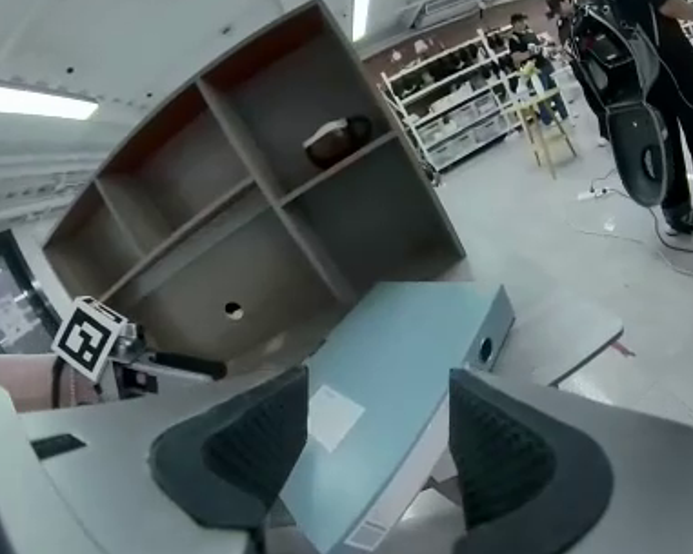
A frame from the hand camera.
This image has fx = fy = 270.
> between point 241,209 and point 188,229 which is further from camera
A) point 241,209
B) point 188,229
A) point 241,209
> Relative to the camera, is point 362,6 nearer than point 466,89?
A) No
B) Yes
B) Yes
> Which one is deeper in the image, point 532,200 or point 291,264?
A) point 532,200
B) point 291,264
A) point 532,200
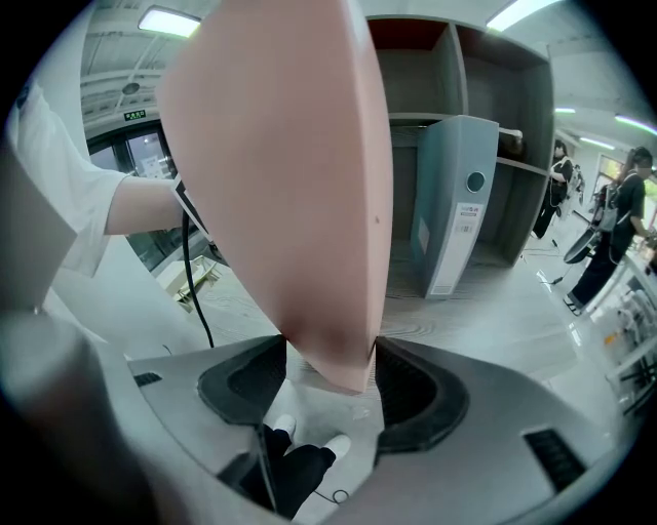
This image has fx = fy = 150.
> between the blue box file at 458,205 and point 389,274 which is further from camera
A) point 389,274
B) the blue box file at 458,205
A) point 389,274
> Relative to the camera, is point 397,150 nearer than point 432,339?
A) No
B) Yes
A) No
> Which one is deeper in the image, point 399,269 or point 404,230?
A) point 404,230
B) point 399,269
A) point 404,230
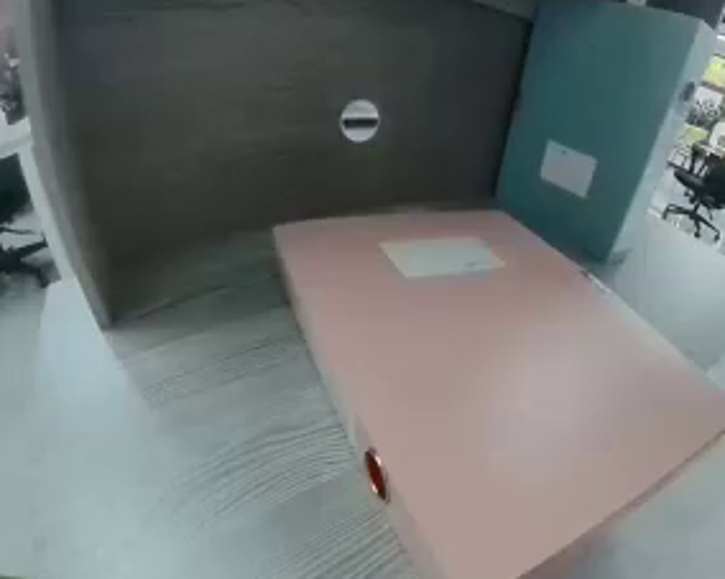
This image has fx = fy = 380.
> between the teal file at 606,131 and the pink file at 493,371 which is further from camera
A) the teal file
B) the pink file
A) the teal file
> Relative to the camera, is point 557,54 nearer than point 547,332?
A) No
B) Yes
A) No
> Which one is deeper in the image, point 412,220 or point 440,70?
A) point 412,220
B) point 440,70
B) point 440,70
